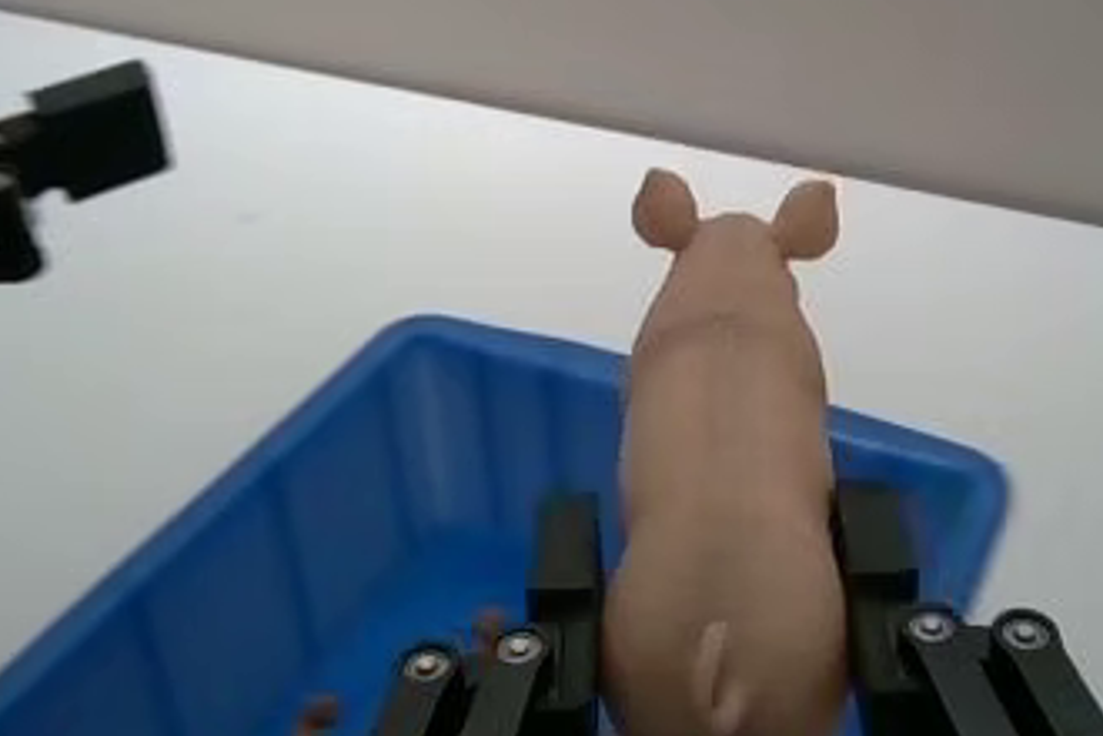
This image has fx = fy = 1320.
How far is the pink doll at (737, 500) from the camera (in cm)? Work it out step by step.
Physical size ≈ 2.5 cm
Opposite edges: (620, 489), (826, 510)
Size in the image = √((826 − 620)² + (510 − 489)²) = 207 px
Distance from the camera = focal length × physical size / size in the image = 1320 × 2.5 / 207 = 15.9 cm
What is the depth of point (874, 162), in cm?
59.3
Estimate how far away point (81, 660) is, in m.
0.279
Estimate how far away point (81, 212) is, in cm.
57.7
